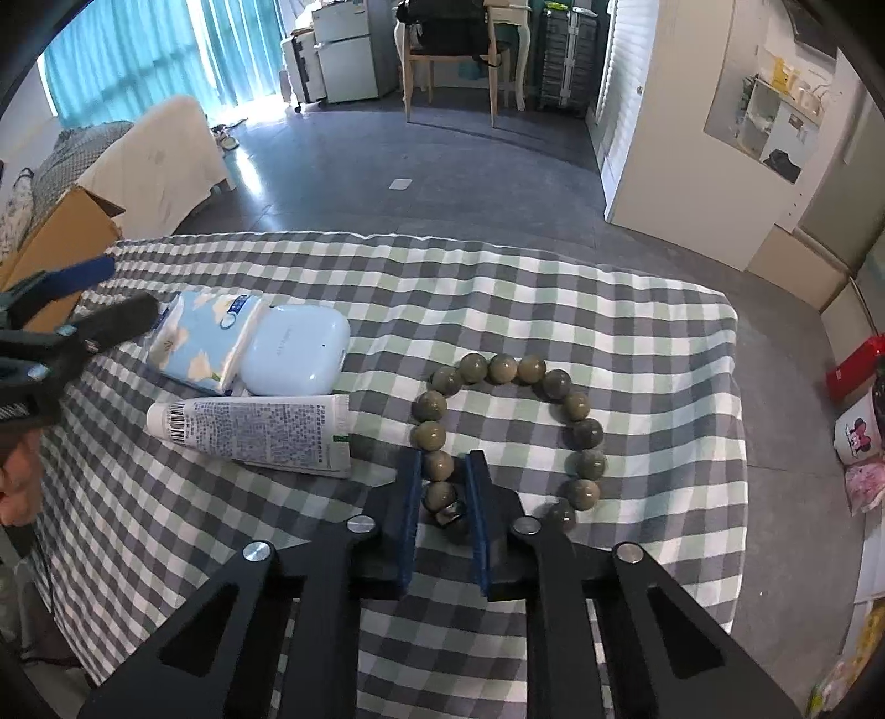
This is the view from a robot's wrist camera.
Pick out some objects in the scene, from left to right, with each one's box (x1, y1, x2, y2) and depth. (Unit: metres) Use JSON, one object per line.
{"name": "white cream tube", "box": [146, 395, 350, 477], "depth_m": 0.126}
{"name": "blue tissue pack", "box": [148, 291, 269, 395], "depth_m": 0.140}
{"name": "light blue earbuds case", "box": [239, 305, 350, 397], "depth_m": 0.136}

